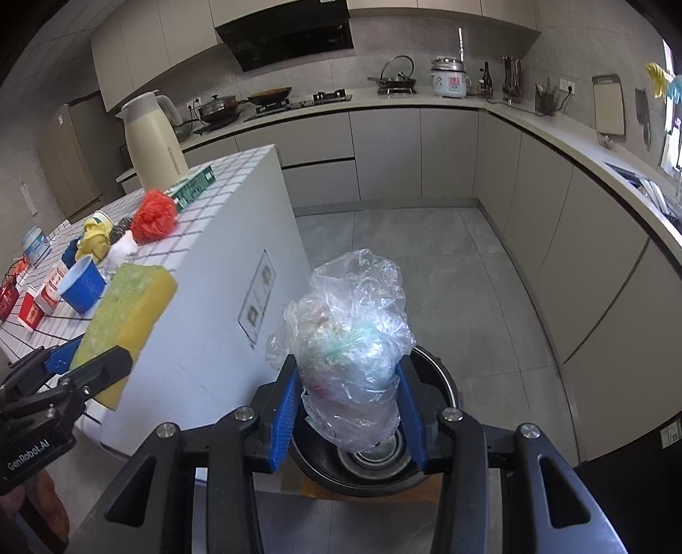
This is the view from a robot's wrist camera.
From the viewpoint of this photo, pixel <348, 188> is 5.9 ft away.
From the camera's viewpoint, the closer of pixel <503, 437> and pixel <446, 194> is pixel <503, 437>.
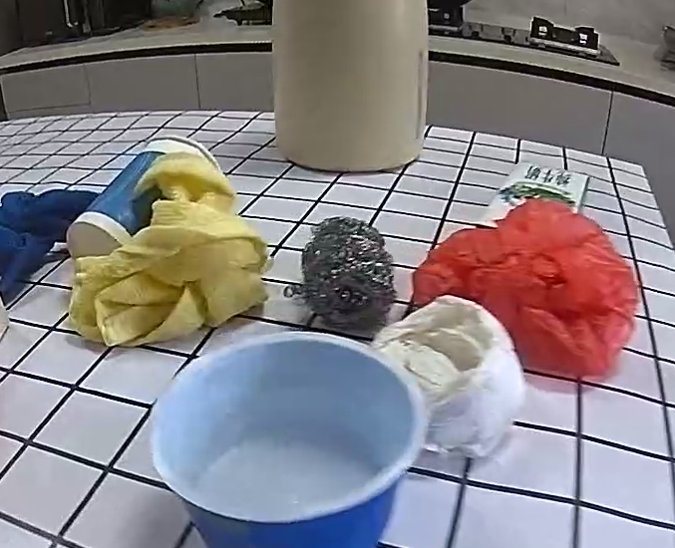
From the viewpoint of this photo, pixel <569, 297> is 0.9 ft away.
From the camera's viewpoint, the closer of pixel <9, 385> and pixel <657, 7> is pixel <9, 385>.
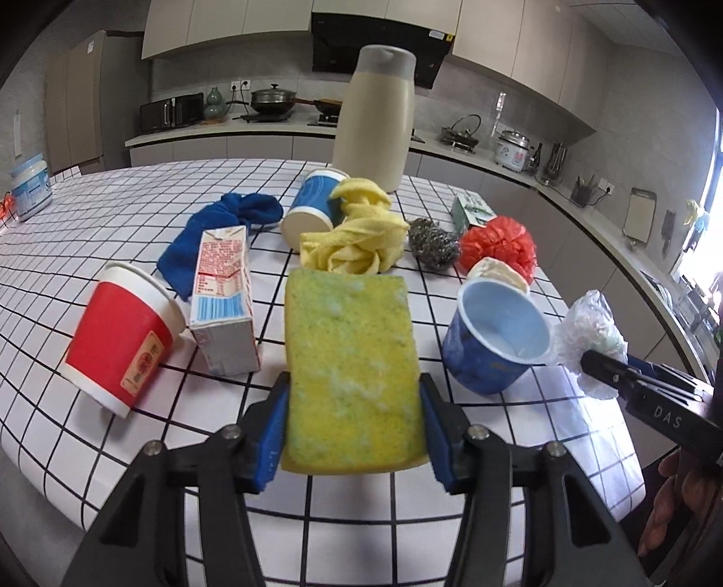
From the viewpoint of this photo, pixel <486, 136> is 6.0 ft away.
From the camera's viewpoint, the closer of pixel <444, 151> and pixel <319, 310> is pixel <319, 310>.
